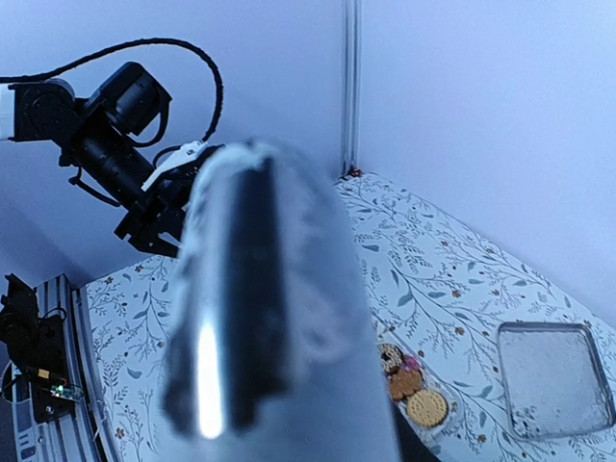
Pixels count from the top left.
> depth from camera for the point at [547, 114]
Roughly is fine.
0.41 meters
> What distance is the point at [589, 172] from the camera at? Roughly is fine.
0.38 meters
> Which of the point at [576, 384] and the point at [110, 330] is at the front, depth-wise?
the point at [576, 384]
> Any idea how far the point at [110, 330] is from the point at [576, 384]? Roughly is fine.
0.70 meters
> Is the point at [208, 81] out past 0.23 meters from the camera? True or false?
true
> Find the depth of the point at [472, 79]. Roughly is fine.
0.50 meters
